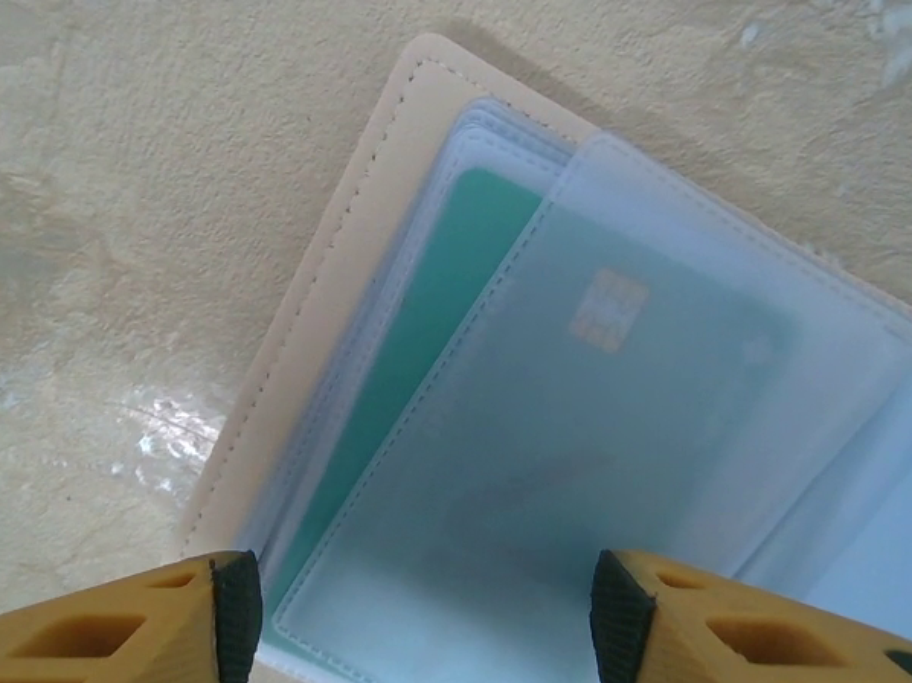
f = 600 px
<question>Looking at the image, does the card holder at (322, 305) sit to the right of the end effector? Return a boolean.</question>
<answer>false</answer>
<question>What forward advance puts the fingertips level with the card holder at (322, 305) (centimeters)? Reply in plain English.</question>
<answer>Looking down the gripper's axis, the fingertips are behind the card holder at (322, 305) by 2.7 centimeters.</answer>
